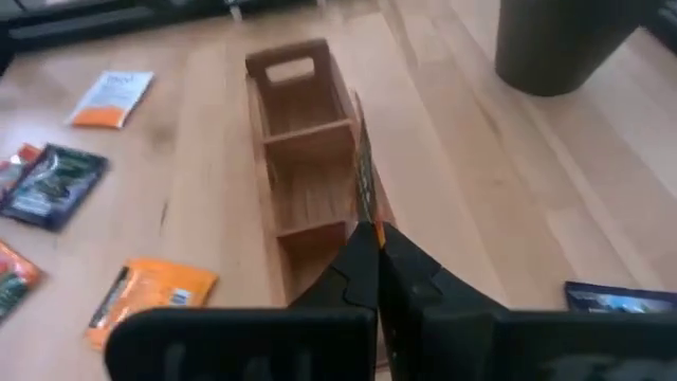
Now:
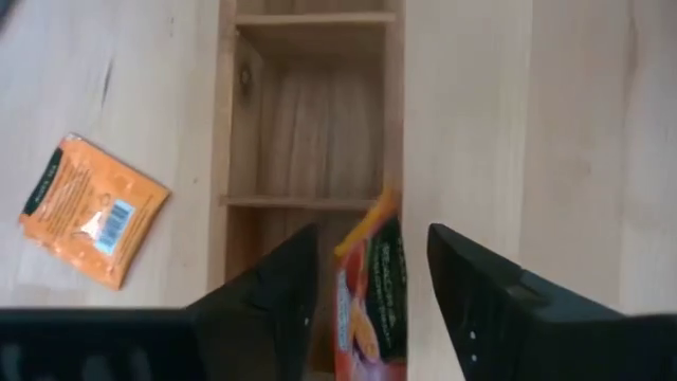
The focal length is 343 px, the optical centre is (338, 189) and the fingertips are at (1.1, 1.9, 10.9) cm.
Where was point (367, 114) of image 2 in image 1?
[351, 183]
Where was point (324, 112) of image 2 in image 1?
[323, 191]
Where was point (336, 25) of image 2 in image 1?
[321, 132]
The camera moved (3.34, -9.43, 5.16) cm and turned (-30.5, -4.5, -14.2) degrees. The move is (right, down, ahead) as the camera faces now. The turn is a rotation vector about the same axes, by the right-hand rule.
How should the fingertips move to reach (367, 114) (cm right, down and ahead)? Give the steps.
In image 1: (351, 183)
Lens distortion: small
With the camera's turn undone = (351, 183) rotated by (30.5, 4.5, 14.2) degrees = (410, -12)
Parallax in y = -12 − 114 = -126 px
Pixels from centre = -12 − 189 = -201 px
Depth = (focal length × move down − pixels from centre × move ahead) ÷ parallax = (343 × (-9.43) − (-201) × 5.16) ÷ (-126) = (-3234.49 − (-1037.16)) ÷ (-126) = -2197.33 ÷ (-126) = 17.4 cm
Right of the camera = (x − centre x) × depth ÷ focal length = (367 − 338) × 17.4 ÷ 343 = 1.5 cm
Down from the camera = (y − centre y) × depth ÷ focal length = (114 − 189) × 17.4 ÷ 343 = -3.8 cm
From the fingertips = (right, down, depth) − fingertips = (1.5, -3.8, 17.4) − (1.1, 1.9, 10.9) = (0.4, -5.7, 6.5) cm
Between the fingers? no
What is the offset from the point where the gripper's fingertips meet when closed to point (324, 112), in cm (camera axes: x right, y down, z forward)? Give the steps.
In image 1: (323, 191)
Lens distortion: small
With the camera's turn undone = (323, 191) rotated by (30.5, 4.5, 14.2) degrees = (376, -9)
Parallax in y = -9 − 112 = -121 px
Pixels from centre = -9 − 189 = -198 px
Depth = (focal length × move down − pixels from centre × move ahead) ÷ parallax = (343 × (-9.43) − (-198) × 5.16) ÷ (-121) = (-3234.49 − (-1021.68)) ÷ (-121) = -2212.81 ÷ (-121) = 18.3 cm
Right of the camera = (x − centre x) × depth ÷ focal length = (324 − 338) × 18.3 ÷ 343 = -0.7 cm
Down from the camera = (y − centre y) × depth ÷ focal length = (112 − 189) × 18.3 ÷ 343 = -4.1 cm
From the fingertips = (right, down, depth) − fingertips = (-0.7, -4.1, 18.3) − (1.1, 1.9, 10.9) = (-1.8, -6.0, 7.4) cm
Between the fingers? no
